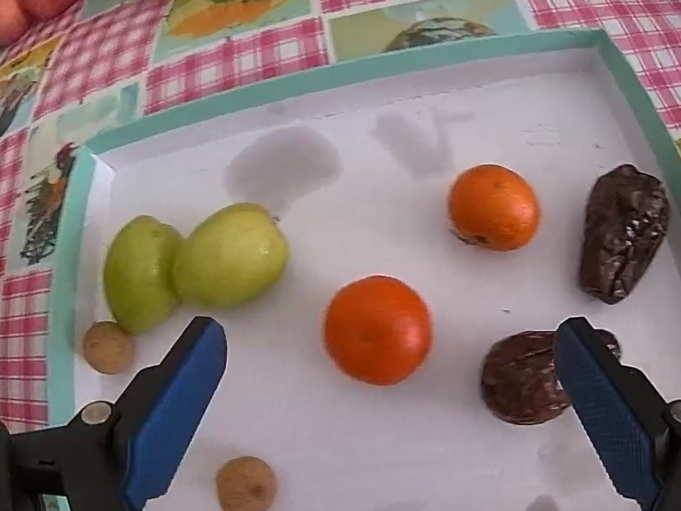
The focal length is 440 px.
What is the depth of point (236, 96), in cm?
20.4
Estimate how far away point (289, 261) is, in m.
0.188
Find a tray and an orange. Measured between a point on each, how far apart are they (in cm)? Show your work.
Tray: at (394, 483), depth ~ 14.4 cm
Orange: at (379, 328), depth ~ 14.0 cm
Gap in the image plane ~ 6.7 cm
Depth gap = 14.4 - 14.0 = 0.4 cm
Straight-line distance = sqrt(gap in the image plane**2 + depth gap**2) = sqrt(6.7**2 + 0.4**2) = 6.7 cm
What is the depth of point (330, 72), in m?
0.202
